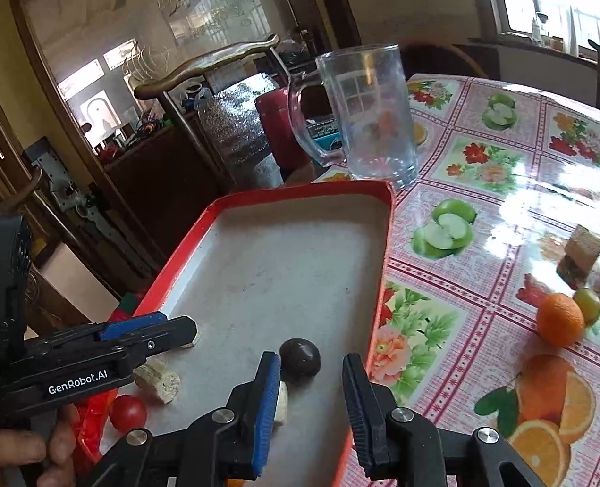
### hey which is further back, the dark plum at (299, 359) or the tablecloth at (489, 196)
Reply in plain English.
The more distant is the tablecloth.

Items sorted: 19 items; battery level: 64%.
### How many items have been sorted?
19 items.

### Does the spot at (396, 319) lie farther from the camera than the spot at (205, 214)? Answer yes or no.
no

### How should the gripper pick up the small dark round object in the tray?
Grip gently around its sides.

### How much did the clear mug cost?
Can't tell from the photo.

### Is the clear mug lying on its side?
No, the clear mug is standing upright.

